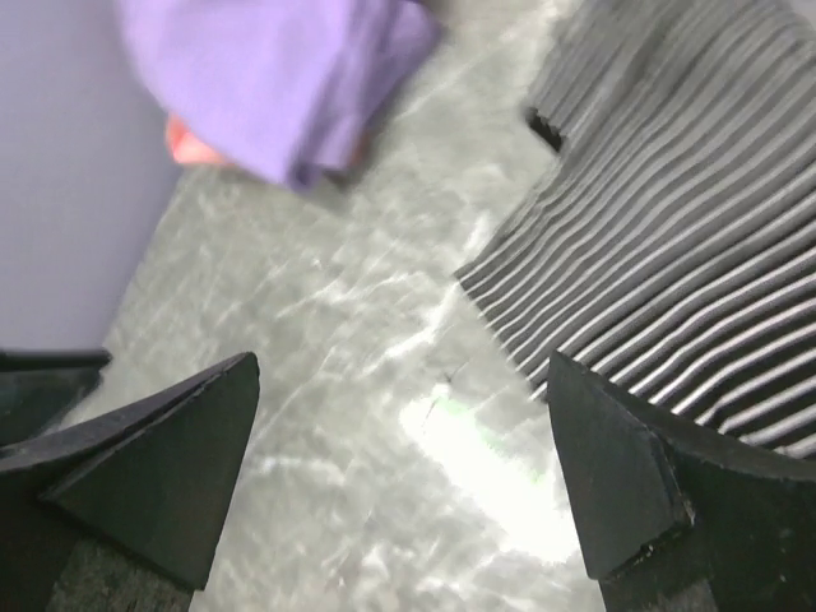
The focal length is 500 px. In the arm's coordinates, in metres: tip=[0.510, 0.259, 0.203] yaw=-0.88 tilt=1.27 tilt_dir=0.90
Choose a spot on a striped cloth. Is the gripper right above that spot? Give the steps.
Striped cloth: at (658, 264)
Where the gripper would land: (583, 420)
Offset right in the picture ≈ 0.053 m
Offset up in the picture ≈ 0.082 m
Picture right, in the arm's axes = (cos(yaw), sin(yaw)) = (cos(-0.88), sin(-0.88)) = (0.637, -0.771)
Picture up, in the arm's axes = (-sin(yaw), cos(yaw)) = (0.771, 0.637)
Move = offset right × picture right + offset up × picture up = 0.053 × (0.637, -0.771) + 0.082 × (0.771, 0.637) = (0.097, 0.011) m
Goal = tip + move = (0.510, 0.259) + (0.097, 0.011) = (0.607, 0.270) m
Length of the move = √(0.097² + 0.011²) = 0.098 m
Lined up (within 0.02 m)? 0.098 ≥ 0.02, so no
